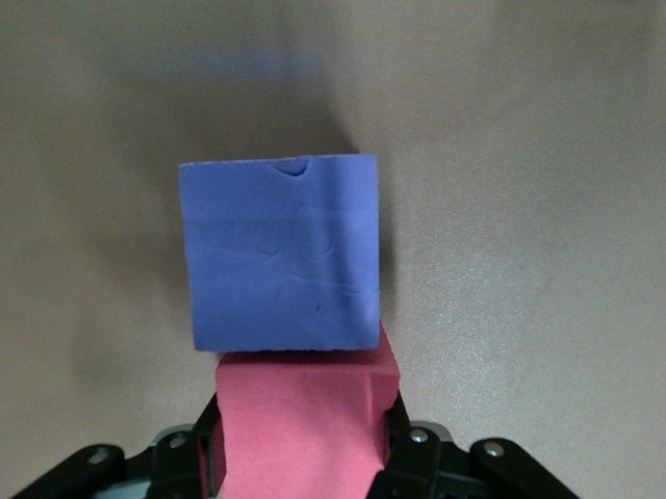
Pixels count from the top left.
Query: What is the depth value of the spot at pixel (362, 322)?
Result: ~123 millimetres
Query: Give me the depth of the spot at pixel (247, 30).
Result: ~165 millimetres
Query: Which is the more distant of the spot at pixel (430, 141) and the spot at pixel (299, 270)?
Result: the spot at pixel (430, 141)
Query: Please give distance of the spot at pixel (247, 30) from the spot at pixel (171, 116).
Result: ~48 millimetres
